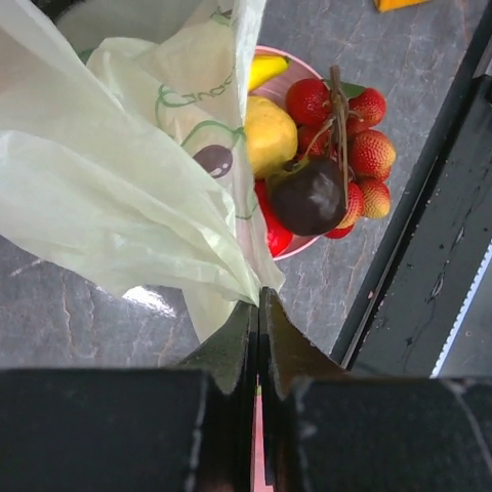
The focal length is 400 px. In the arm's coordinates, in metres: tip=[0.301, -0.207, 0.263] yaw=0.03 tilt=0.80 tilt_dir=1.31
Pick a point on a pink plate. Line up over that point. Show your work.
Pink plate: at (275, 89)
Where the gripper would land: (188, 237)
Offset right in the picture ≈ 0.083 m
Offset up in the picture ≈ 0.141 m
Picture right, in the arm's axes = (cos(yaw), sin(yaw)) = (cos(0.03), sin(0.03)) = (1.000, 0.030)
Picture up, in the arm's axes = (-sin(yaw), cos(yaw)) = (-0.030, 1.000)
Move = offset right × picture right + offset up × picture up = 0.083 × (1.000, 0.030) + 0.141 × (-0.030, 1.000) = (0.079, 0.143) m
Goal = tip + move = (0.301, -0.207) + (0.079, 0.143) = (0.380, -0.064) m
Distance to move = √(0.079² + 0.143²) = 0.163 m
Already lined up (within 0.02 m)? 0.163 ≥ 0.02, so no
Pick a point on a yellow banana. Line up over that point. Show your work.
Yellow banana: at (265, 66)
Where the gripper would land: (188, 237)
Offset right in the picture ≈ 0.068 m
Offset up in the picture ≈ 0.154 m
Picture right, in the arm's axes = (cos(yaw), sin(yaw)) = (cos(0.03), sin(0.03)) = (1.000, 0.030)
Picture up, in the arm's axes = (-sin(yaw), cos(yaw)) = (-0.030, 1.000)
Move = offset right × picture right + offset up × picture up = 0.068 × (1.000, 0.030) + 0.154 × (-0.030, 1.000) = (0.063, 0.156) m
Goal = tip + move = (0.301, -0.207) + (0.063, 0.156) = (0.364, -0.051) m
Distance to move = √(0.063² + 0.156²) = 0.168 m
Already lined up (within 0.02 m)? 0.168 ≥ 0.02, so no
